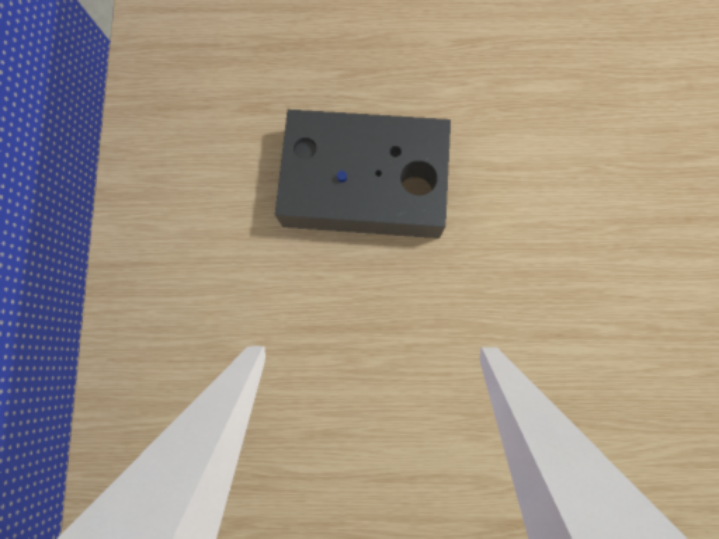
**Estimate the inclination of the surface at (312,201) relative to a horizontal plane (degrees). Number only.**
0

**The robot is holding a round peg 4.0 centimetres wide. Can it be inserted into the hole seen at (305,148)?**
no

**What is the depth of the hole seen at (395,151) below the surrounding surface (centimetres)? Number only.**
1.2

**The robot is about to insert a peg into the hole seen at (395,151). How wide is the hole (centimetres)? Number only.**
1.0

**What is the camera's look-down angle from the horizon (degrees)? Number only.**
79

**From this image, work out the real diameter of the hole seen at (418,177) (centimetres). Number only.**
3.0

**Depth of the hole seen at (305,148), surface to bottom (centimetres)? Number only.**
0.7

